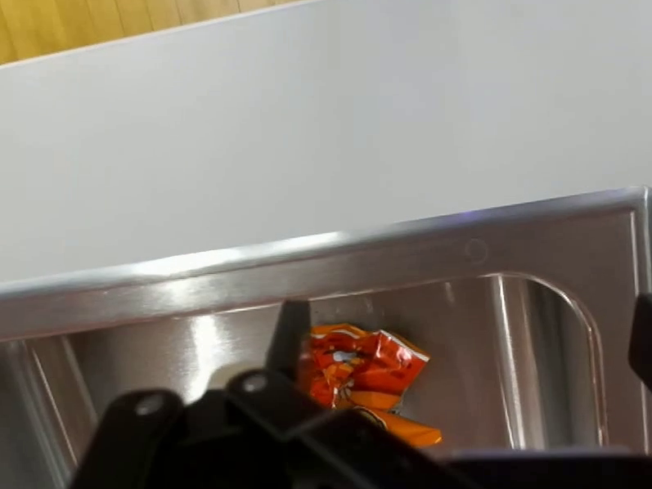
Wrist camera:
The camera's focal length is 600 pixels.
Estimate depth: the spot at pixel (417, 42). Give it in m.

The spot at pixel (417, 42) sits about 0.288m away.

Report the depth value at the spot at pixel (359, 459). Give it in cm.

It's about 8.6cm away.

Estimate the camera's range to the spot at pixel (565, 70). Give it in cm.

The camera is 27.9cm from the spot at pixel (565, 70).

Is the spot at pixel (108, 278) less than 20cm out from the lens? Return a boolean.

False

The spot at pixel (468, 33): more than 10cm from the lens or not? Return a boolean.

True

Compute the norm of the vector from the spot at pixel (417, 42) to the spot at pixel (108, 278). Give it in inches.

It's about 8.3in.

